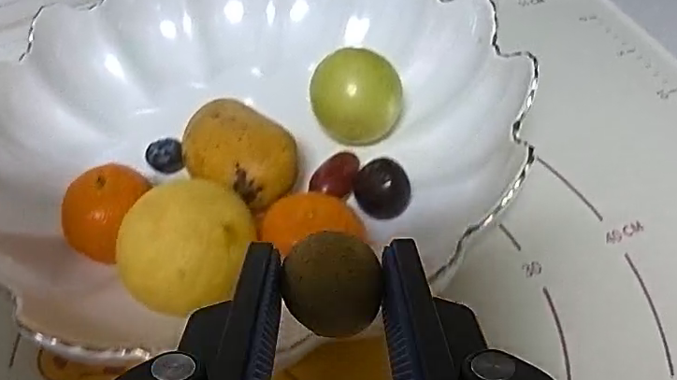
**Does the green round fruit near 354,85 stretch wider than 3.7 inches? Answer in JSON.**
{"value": false}

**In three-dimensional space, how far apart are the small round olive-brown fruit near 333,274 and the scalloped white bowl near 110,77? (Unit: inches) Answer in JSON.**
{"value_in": 10.7}

